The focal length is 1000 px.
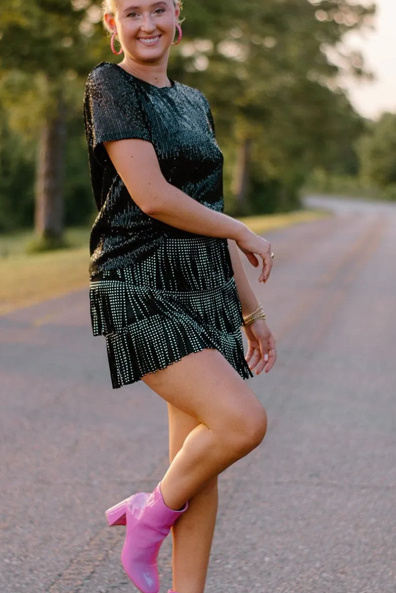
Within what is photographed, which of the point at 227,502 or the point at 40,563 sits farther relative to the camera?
the point at 227,502

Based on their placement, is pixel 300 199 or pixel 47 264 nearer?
pixel 47 264

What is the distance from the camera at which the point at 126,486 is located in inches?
187

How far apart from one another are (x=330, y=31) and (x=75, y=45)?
874 inches

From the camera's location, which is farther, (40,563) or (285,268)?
(285,268)

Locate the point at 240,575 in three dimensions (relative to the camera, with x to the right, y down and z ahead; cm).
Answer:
(16, 103, 374)

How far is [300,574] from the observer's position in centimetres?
375

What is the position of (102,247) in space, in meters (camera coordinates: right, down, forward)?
(-0.27, -0.14, 2.78)

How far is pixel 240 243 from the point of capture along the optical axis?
274 centimetres

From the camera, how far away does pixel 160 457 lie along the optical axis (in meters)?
5.29

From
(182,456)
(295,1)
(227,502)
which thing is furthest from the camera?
(295,1)

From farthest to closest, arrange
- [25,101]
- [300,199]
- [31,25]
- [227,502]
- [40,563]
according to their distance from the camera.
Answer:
[300,199] > [25,101] > [31,25] > [227,502] > [40,563]

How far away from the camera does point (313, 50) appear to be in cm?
3878

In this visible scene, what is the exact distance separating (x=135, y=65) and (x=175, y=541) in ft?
4.45

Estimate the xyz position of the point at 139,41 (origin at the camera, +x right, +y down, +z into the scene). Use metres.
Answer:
(-0.16, -0.71, 2.77)

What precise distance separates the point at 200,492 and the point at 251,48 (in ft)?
103

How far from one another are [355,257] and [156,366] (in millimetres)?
18821

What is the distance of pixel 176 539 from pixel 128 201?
973mm

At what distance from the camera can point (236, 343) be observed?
2917mm

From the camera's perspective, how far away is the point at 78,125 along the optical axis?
51.2 m

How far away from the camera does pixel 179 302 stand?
2.77m

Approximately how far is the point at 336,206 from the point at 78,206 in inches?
881

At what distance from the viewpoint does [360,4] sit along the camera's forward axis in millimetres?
39149
